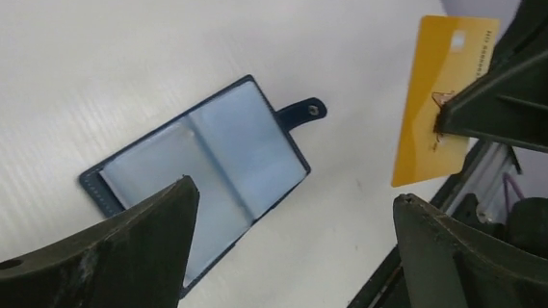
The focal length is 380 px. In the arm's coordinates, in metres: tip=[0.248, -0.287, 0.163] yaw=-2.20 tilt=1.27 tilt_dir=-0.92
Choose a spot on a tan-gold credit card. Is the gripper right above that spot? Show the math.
Tan-gold credit card: pixel (455, 47)
Where the gripper would land: (156, 229)
Gap right in the picture ≈ 0.060 m
Gap up in the picture ≈ 0.074 m
Picture right, in the arm's axes = (cos(yaw), sin(yaw)) = (cos(-2.20), sin(-2.20)) = (-0.589, -0.808)
Picture up, in the arm's axes = (-sin(yaw), cos(yaw)) = (0.808, -0.589)
Move = gap right × picture right + gap up × picture up = 0.060 × (-0.589, -0.808) + 0.074 × (0.808, -0.589) = (0.024, -0.092) m
New position = tip + move = (0.248, -0.287) + (0.024, -0.092) = (0.272, -0.379) m
Length of the move = √(0.024² + (-0.092)²) = 0.095 m
Lined up (within 0.02 m)? 0.095 ≥ 0.02, so no
